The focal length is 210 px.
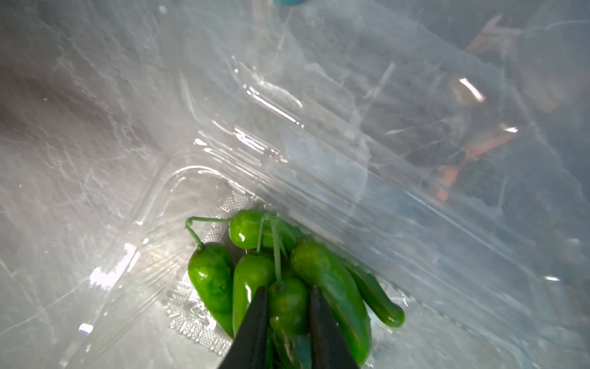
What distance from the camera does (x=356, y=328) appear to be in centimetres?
10.1

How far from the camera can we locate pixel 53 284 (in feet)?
0.432

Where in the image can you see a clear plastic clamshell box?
[153,198]

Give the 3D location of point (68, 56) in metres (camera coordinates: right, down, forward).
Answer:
(-0.136, -0.071, 0.127)

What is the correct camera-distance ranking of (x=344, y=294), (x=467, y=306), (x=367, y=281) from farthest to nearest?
(x=467, y=306), (x=367, y=281), (x=344, y=294)

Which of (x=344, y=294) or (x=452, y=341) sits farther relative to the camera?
(x=452, y=341)

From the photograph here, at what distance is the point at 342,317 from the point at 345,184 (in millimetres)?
71

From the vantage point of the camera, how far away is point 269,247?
116 mm

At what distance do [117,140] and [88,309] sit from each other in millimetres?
103

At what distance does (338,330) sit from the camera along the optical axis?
68mm

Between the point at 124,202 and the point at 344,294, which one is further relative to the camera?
the point at 124,202

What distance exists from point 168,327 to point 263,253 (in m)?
0.088

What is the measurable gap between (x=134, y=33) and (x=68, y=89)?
52 millimetres

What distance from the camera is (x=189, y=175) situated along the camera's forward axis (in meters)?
0.133

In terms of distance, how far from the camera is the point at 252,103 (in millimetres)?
133

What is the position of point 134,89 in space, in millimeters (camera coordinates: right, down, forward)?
(-96, -53, 129)

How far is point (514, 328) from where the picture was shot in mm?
147

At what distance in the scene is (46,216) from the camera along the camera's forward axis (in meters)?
0.130
